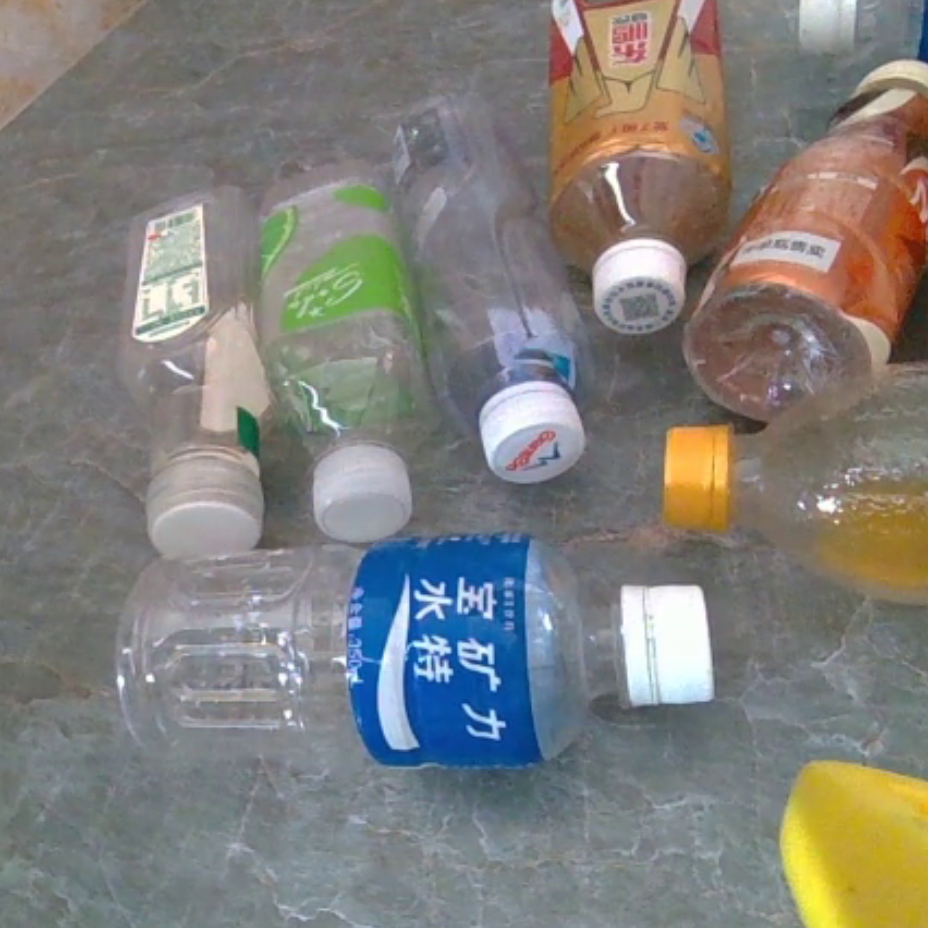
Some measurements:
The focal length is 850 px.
1. Suppose the white-labelled bottle near (x=190, y=364) leans over sideways onto the orange juice bottle near (x=641, y=173). Which side of the white-labelled bottle near (x=190, y=364) should be propped, right or left, camera's view? Answer in JSON.
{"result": "right"}
2. Knock the yellow-capped bottle near (x=898, y=480) into the white-labelled bottle near (x=190, y=364): which way does the white-labelled bottle near (x=190, y=364) go on camera, right or left? Answer in JSON.
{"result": "left"}
3. From the camera's point of view, which way should the gripper move to reach the yellow-capped bottle near (x=898, y=480), left or right? Answer in JSON.
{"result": "right"}
4. Assuming identical actual sizes, which would cover more pixels: the white-labelled bottle near (x=190, y=364) or the yellow-capped bottle near (x=898, y=480)? Answer in JSON.
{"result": "the yellow-capped bottle"}
5. To push the orange juice bottle near (x=641, y=173) toward the gripper, which side of it should your hand go on, right or left, as seen from the camera? Answer in JSON.
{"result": "right"}
